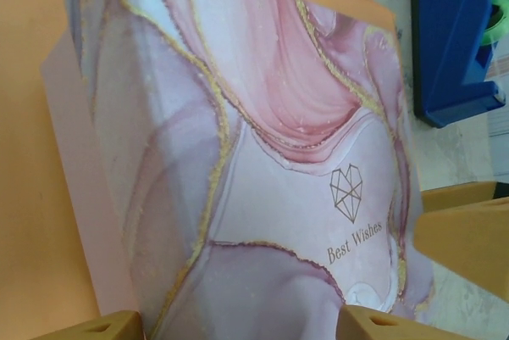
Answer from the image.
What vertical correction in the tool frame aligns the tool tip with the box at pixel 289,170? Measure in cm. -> You'd move 3.7 centimeters up.
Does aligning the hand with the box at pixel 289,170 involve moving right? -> yes
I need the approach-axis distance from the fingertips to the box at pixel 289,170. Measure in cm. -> It's 2.3 centimeters.
